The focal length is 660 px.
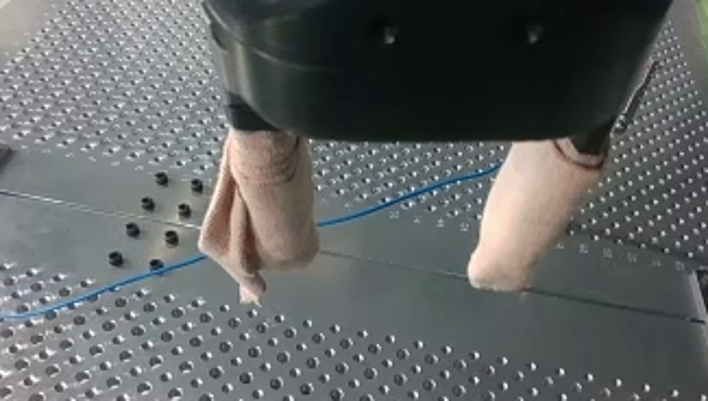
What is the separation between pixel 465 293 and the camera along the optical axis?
502mm

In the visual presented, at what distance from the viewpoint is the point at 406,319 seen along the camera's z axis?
18.87 inches

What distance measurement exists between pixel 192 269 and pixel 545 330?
264mm

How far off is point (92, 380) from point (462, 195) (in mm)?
328

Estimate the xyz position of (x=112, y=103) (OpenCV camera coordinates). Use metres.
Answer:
(-0.225, -0.090, 0.623)

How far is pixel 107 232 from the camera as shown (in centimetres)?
51.2

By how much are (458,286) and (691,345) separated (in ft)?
0.576

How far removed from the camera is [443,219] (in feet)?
1.828

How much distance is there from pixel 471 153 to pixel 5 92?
17.16 inches

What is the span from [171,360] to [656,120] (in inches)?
21.27

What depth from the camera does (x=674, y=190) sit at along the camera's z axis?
613 millimetres

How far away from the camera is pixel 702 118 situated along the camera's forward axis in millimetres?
702

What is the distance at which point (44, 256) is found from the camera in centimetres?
48.9

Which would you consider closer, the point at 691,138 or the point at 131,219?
the point at 131,219

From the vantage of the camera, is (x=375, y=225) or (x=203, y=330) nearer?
(x=203, y=330)

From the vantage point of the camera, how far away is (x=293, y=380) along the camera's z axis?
0.436 meters

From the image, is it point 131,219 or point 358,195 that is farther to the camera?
point 358,195

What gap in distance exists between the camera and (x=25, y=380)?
41.8cm

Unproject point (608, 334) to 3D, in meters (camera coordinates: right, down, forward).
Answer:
(0.188, 0.099, 0.487)

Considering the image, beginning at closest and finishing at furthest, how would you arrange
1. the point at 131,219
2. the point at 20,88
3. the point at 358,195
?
1. the point at 131,219
2. the point at 358,195
3. the point at 20,88

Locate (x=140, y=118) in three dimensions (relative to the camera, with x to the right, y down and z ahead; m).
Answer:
(-0.195, -0.075, 0.611)

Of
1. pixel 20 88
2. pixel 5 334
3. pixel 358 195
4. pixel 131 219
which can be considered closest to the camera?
pixel 5 334

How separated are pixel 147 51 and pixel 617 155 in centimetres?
48.6
